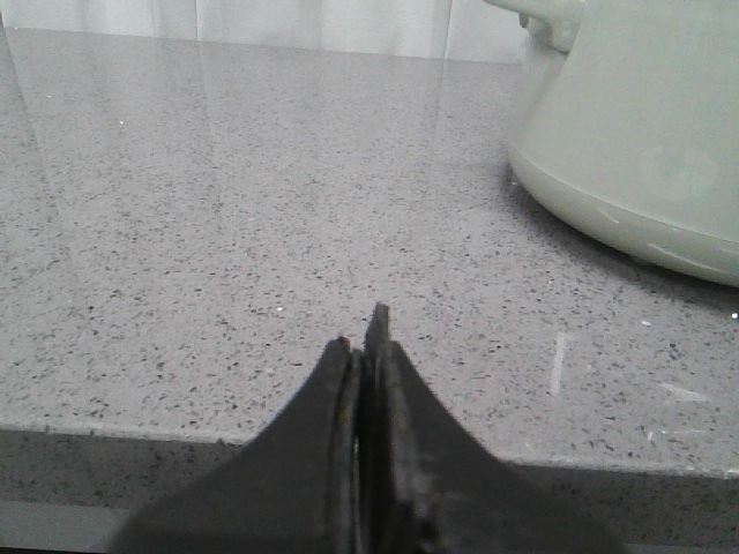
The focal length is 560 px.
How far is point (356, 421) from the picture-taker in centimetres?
10.6

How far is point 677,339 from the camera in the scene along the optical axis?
0.787 feet

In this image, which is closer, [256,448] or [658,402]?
[256,448]

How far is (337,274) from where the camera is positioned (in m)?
0.27

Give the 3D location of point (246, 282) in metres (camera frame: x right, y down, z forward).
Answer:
(-0.056, 0.014, 0.258)

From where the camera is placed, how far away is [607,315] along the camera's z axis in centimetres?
25.2

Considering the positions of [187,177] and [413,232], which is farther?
[187,177]

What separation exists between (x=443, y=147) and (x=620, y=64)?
19.5cm

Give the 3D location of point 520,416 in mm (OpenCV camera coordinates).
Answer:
(52, 57, 196)

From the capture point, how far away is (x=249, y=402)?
0.20m

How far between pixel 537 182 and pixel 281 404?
0.610 ft

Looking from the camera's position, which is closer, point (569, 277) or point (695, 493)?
point (695, 493)

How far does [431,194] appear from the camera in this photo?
357 mm

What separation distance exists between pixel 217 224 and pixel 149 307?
0.08m

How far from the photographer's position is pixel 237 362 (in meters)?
0.21

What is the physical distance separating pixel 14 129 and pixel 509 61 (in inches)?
22.34

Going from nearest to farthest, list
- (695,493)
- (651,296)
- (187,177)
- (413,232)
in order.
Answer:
(695,493), (651,296), (413,232), (187,177)

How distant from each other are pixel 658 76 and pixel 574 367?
12.5 cm

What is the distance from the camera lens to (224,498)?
6.1 centimetres

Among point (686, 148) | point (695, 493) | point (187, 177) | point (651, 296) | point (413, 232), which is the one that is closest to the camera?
point (695, 493)

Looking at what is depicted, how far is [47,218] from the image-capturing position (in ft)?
0.98

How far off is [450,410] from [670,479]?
0.07m

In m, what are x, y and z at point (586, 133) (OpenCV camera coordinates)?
(0.102, -0.056, 0.270)
